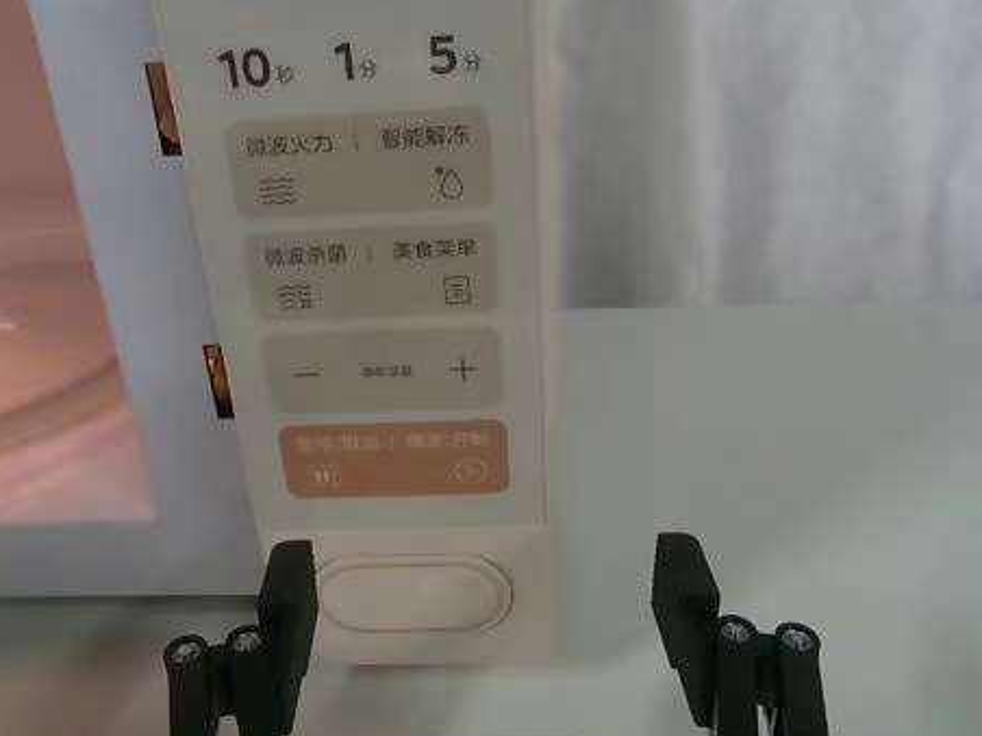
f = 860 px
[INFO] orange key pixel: 396,454
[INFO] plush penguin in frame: no
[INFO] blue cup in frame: no
